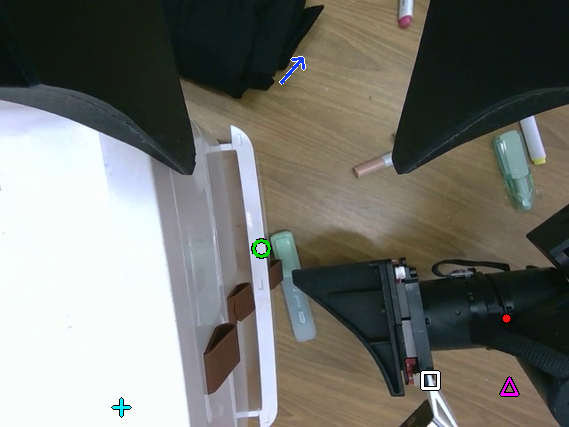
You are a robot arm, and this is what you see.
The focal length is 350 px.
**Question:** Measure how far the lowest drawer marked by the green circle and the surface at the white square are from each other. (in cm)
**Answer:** 16.3 centimeters.

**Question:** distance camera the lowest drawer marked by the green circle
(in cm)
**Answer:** 29.9 centimeters.

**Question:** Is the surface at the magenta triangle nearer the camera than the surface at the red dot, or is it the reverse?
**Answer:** The surface at the red dot.

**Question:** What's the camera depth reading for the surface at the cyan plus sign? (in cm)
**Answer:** 13.0 centimeters.

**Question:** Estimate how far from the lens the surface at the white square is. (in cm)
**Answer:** 25.4 centimeters.

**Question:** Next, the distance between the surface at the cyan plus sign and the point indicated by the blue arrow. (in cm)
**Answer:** 33.6 centimeters.

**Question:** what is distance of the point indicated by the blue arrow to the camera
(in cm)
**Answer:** 35.9 centimeters.

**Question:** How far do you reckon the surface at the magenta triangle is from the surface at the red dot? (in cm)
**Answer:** 20.9 centimeters.

